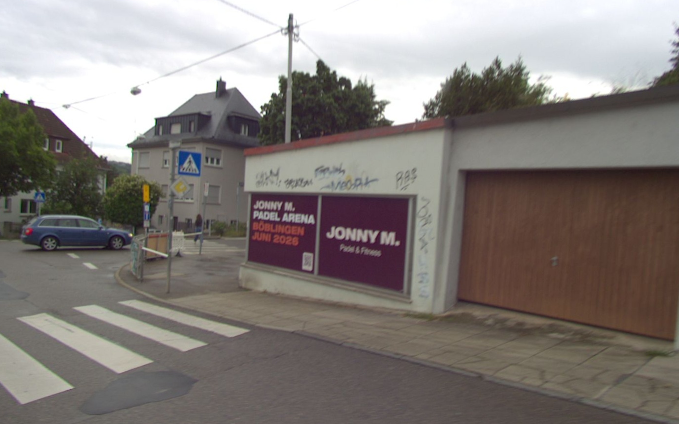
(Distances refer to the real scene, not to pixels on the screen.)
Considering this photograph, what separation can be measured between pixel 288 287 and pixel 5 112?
3775cm

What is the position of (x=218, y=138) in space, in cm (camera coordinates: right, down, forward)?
(-1017, -596, 4068)

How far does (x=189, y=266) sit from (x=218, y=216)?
2535cm

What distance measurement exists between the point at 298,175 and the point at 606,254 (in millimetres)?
6440

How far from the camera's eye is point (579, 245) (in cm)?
738

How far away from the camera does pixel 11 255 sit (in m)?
17.0

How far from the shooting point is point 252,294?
10.8 m

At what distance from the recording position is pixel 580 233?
741 cm

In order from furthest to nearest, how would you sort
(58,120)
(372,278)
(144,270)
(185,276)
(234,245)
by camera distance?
(58,120)
(234,245)
(144,270)
(185,276)
(372,278)

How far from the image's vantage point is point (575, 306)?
737 cm

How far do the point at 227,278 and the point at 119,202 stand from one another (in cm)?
2744

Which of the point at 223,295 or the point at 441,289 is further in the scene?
the point at 223,295

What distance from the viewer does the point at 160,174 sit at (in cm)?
4507

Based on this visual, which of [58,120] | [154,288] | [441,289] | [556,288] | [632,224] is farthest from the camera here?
[58,120]

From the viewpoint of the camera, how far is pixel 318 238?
10818 millimetres

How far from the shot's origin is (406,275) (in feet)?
29.9

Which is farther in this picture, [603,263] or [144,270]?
[144,270]

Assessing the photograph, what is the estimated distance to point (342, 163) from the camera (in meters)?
10.2

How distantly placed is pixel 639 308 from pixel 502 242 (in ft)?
6.89

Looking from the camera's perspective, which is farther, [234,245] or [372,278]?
[234,245]

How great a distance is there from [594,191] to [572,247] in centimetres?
85

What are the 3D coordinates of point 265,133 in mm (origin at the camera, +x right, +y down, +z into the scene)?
(-6170, -6360, 40846)

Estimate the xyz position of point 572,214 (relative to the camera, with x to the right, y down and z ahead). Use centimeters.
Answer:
(347, 4, 748)
